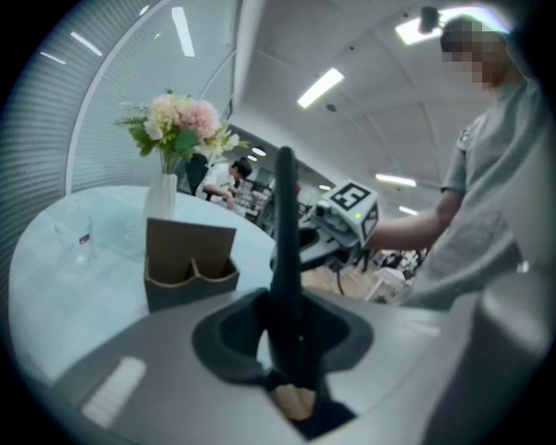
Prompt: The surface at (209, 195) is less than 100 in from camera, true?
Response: yep

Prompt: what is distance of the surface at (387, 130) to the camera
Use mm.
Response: around 2306 mm

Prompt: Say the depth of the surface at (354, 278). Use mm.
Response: around 2727 mm

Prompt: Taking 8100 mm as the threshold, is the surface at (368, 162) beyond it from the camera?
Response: nope

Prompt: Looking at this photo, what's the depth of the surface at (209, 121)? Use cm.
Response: around 15.3 cm

